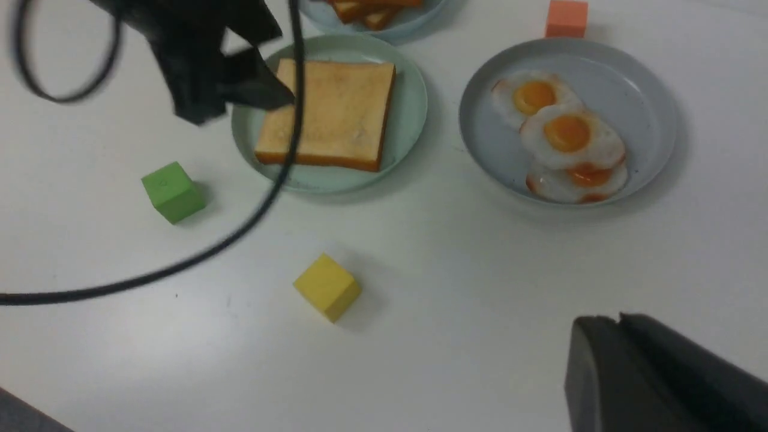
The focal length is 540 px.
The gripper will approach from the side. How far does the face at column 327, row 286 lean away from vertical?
89°.
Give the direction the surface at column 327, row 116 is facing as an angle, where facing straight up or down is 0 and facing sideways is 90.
2°.
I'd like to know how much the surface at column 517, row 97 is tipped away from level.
8°.
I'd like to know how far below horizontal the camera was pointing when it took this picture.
61°.
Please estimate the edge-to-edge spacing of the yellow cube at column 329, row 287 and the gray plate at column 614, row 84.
157 mm.
